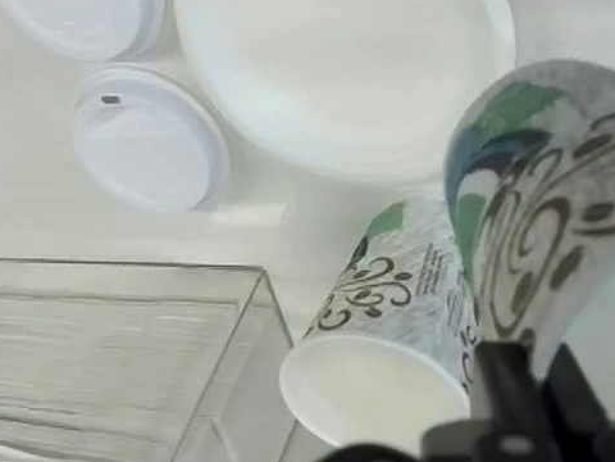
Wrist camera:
**Question:** pixel (296, 304) further from lens than pixel (296, 84)
True or false?
**Answer:** true

**Question:** pixel (113, 329) further from lens than pixel (442, 231)
True or false?
**Answer:** true

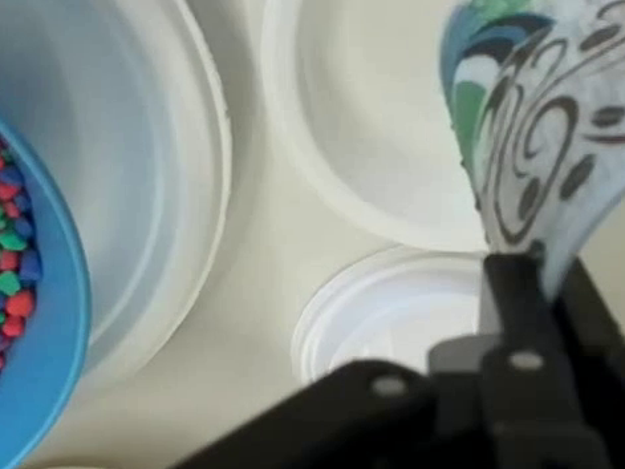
**Question:** the patterned paper cup at (624, 85) further from lens than pixel (384, 218)
True or false?
**Answer:** false

**Question:** pixel (502, 98) further from lens than pixel (467, 312)
True or false?
**Answer:** false

